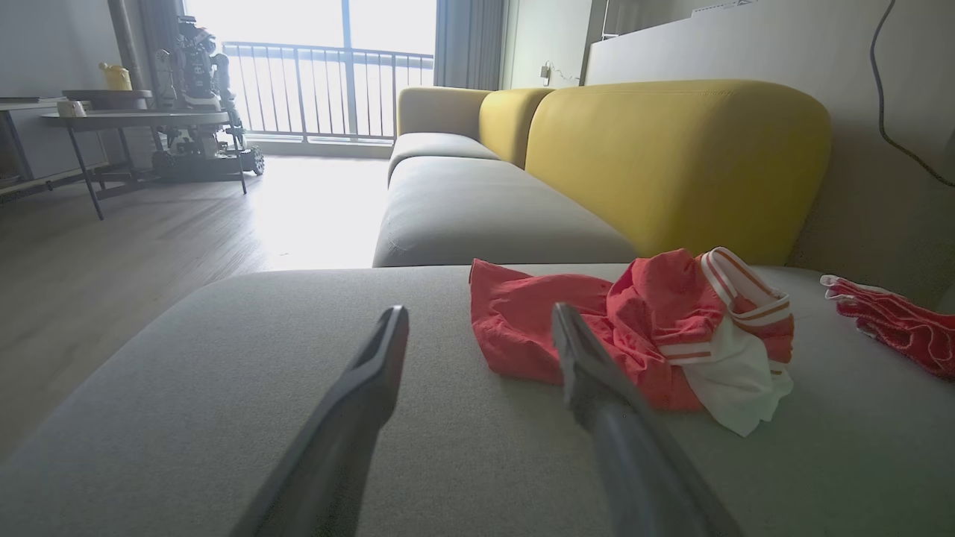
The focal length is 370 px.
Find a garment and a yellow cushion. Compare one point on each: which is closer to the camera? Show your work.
Garment: at (691, 319), depth ≈ 31.1 cm
Yellow cushion: at (691, 157), depth ≈ 72.9 cm
Comparison: 31.1 < 72.9
Closer: garment
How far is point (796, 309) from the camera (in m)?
0.468
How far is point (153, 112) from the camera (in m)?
2.022
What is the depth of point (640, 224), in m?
0.862
